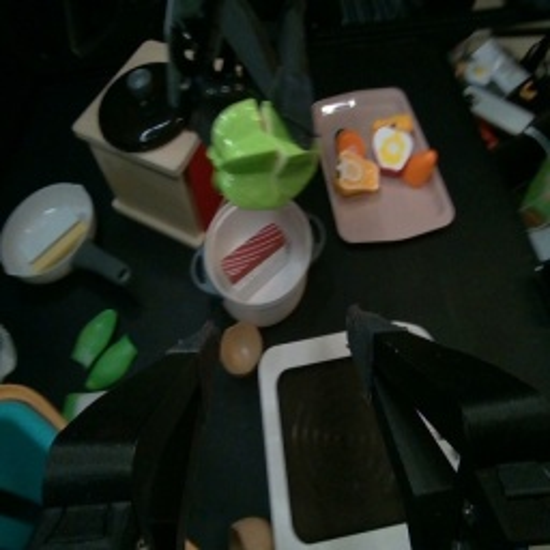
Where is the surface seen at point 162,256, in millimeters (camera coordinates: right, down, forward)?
(-145, -19, 430)

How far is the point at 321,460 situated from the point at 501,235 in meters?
0.30

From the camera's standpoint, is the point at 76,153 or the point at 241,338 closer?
the point at 241,338

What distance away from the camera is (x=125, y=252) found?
43.8 centimetres

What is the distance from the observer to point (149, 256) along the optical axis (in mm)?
432

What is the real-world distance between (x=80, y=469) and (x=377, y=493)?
0.28 m

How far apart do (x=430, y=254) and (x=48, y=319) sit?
46.8 cm

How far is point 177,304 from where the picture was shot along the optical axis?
1.323ft

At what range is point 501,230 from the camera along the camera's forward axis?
410 mm

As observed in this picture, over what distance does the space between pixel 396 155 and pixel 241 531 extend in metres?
0.38

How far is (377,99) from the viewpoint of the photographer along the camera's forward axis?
513 mm

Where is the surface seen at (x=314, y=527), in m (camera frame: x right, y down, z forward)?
(0.033, 0.159, 0.282)

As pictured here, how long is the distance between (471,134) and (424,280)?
0.21 m

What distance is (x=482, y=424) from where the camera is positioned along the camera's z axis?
0.07 meters

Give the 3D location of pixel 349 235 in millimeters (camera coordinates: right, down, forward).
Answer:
(90, -38, 416)

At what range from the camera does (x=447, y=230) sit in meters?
0.41

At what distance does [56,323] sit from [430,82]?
58.8 cm

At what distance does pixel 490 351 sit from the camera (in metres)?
0.35

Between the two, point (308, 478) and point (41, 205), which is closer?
point (308, 478)

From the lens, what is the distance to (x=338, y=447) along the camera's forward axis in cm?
31.1

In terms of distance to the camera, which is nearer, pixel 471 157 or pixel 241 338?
pixel 241 338
